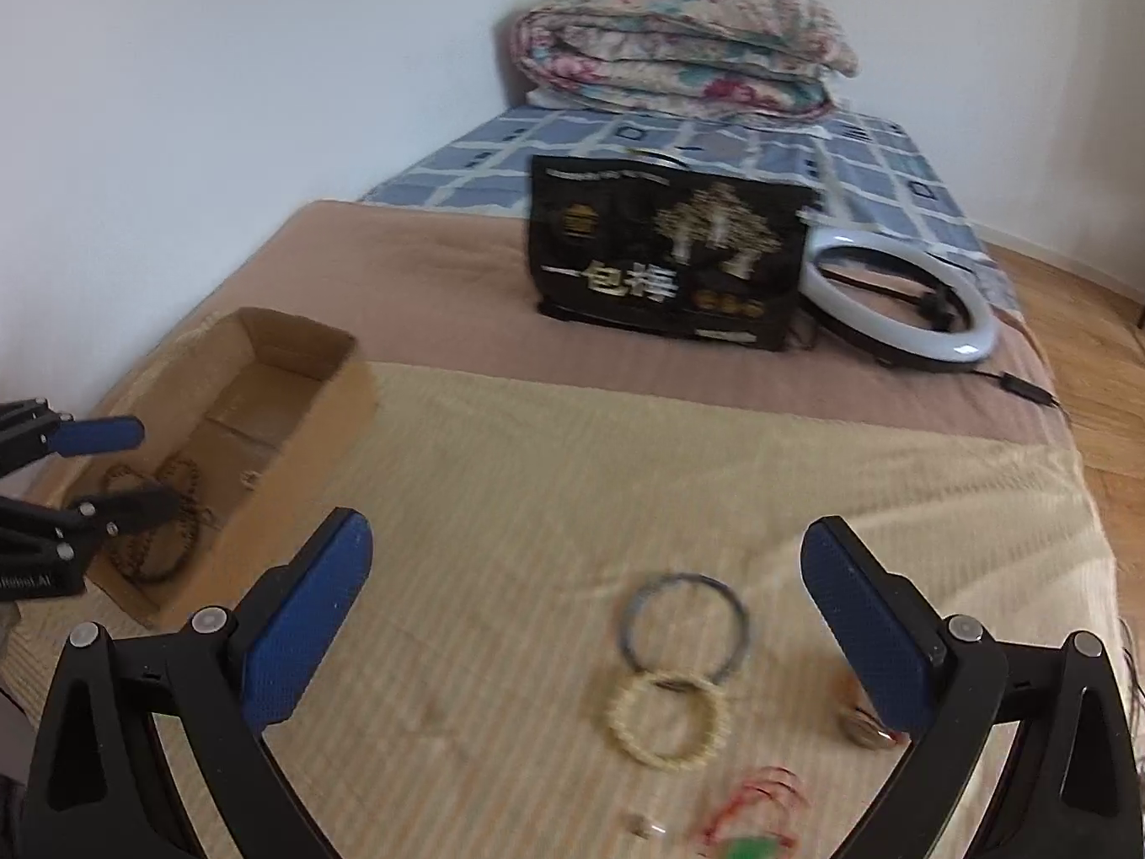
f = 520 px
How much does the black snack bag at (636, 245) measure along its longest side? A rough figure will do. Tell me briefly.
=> Best guess, 227 millimetres.
